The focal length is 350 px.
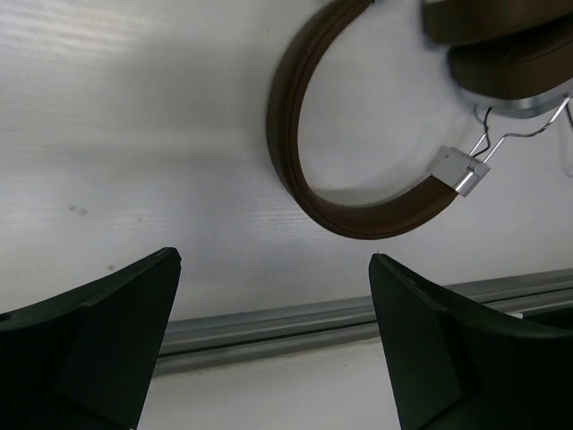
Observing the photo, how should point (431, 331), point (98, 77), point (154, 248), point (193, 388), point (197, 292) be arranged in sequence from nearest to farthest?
point (431, 331), point (98, 77), point (154, 248), point (197, 292), point (193, 388)

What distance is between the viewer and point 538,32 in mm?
180

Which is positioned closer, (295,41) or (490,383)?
(490,383)

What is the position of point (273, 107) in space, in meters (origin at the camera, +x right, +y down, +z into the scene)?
(-0.007, -0.061, 0.194)

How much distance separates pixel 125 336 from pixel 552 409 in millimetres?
102

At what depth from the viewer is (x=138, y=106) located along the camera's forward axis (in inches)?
7.12

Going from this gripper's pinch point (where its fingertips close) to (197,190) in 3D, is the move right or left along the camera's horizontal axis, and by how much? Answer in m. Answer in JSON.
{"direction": "left", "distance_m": 0.047}

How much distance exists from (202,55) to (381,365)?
0.29 meters

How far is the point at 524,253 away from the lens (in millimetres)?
348

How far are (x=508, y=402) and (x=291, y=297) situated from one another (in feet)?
0.69

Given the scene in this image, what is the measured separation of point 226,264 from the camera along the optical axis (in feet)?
0.77

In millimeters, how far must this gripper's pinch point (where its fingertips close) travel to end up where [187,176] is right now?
85

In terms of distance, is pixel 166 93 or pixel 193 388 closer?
pixel 166 93

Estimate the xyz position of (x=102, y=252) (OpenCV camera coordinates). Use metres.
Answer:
(-0.107, 0.020, 0.203)

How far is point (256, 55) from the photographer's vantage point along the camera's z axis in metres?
0.19

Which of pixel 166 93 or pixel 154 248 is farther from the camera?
pixel 154 248

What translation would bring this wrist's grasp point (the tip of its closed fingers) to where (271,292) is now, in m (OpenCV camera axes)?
(-0.005, 0.038, 0.108)

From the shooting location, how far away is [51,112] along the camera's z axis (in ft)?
0.55

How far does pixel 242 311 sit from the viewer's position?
0.837 feet

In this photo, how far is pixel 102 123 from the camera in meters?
0.18

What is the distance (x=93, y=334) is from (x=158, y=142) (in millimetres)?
128

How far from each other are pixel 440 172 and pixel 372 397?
0.23 m

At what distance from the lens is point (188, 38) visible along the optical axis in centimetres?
17.7

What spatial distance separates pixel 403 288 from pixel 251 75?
145mm

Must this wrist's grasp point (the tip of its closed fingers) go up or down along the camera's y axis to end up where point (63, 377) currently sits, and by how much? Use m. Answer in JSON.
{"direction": "down", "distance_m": 0.018}

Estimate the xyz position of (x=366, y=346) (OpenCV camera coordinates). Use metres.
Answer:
(0.071, 0.113, 0.310)

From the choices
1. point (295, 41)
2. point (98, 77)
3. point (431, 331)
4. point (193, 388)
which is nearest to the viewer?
point (431, 331)
